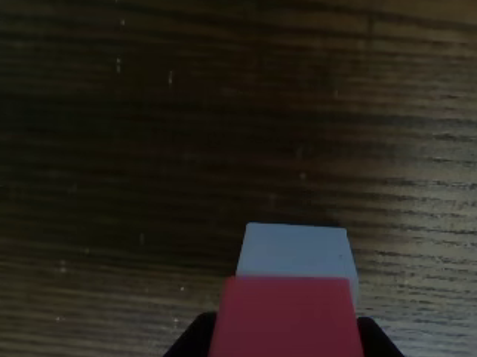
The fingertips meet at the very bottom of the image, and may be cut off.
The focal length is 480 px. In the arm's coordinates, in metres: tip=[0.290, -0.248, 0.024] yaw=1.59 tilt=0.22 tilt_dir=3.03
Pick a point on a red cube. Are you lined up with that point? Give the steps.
Red cube: pixel (285, 354)
Going straight down, the gripper lands at: (281, 346)
Gap right in the image ≈ 0.001 m
Gap up in the image ≈ 0.010 m
Image right, in the arm's axes = (cos(yaw), sin(yaw)) = (cos(1.59), sin(1.59)) = (-0.019, 1.000)
Image up, in the arm's axes = (-sin(yaw), cos(yaw)) = (-1.000, -0.019)
Move = gap right * image right + gap up * image up = 0.001 * (-0.019, 1.000) + 0.010 * (-1.000, -0.019) = (-0.010, 0.001) m
Goal = tip + move = (0.290, -0.248) + (-0.010, 0.001) = (0.280, -0.247) m
Length of the move = sqrt((-0.010)^2 + 0.001^2) = 0.010 m
Lined up (within 0.02 m)? 0.010 < 0.02, so yes
